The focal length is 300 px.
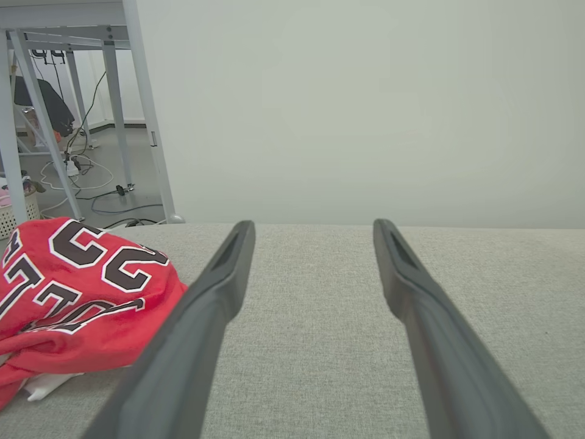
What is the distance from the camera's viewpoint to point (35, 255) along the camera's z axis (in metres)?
0.24

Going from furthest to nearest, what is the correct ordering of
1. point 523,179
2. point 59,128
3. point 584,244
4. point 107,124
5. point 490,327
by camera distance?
point 107,124
point 59,128
point 523,179
point 584,244
point 490,327

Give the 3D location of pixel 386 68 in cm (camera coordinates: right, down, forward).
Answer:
(18.1, -29.2, 55.5)

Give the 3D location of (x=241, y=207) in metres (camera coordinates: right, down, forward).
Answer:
(-0.125, -0.032, 0.741)

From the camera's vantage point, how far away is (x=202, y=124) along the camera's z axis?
64.9 centimetres

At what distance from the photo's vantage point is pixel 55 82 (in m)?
2.21

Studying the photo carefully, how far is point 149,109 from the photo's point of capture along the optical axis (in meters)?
0.64

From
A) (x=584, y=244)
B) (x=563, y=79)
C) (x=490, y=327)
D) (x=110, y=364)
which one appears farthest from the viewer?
(x=563, y=79)

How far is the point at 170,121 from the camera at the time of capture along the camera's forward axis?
25.79 inches

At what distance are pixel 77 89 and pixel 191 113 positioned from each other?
6.634 ft

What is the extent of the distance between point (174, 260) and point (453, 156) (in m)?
0.58

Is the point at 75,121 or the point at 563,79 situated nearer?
the point at 563,79

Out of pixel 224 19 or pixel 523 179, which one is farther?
pixel 523 179

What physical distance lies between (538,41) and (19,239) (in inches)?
31.58

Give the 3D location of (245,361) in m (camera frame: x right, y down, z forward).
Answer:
(-0.040, 0.121, 0.258)

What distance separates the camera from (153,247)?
0.42 m

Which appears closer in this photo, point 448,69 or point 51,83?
point 448,69

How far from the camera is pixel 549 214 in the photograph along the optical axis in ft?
2.17

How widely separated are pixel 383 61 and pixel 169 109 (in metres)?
0.45

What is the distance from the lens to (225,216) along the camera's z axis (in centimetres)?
75.8

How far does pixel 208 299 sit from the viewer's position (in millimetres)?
74

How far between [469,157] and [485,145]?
0.04 meters

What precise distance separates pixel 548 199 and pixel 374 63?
50.5 centimetres
